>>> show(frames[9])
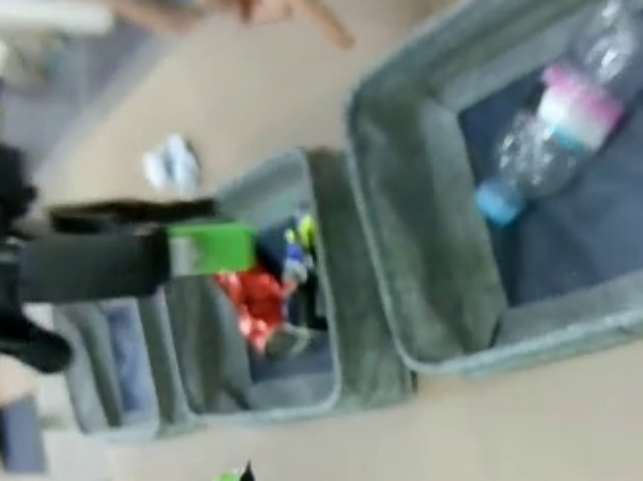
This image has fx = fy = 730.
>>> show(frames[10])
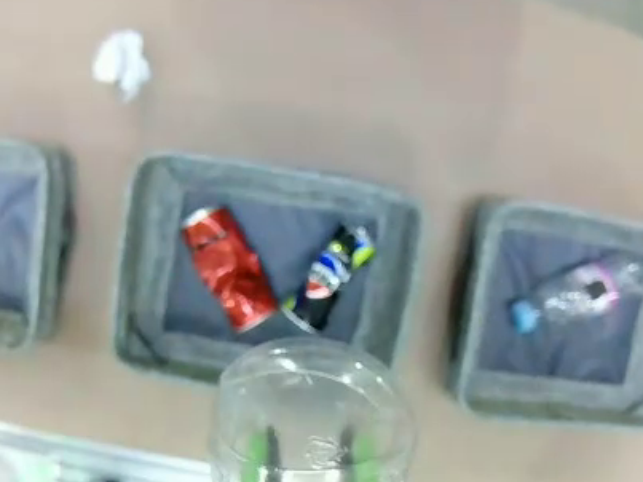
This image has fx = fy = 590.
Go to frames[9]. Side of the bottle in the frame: right.
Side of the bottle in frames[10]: right.
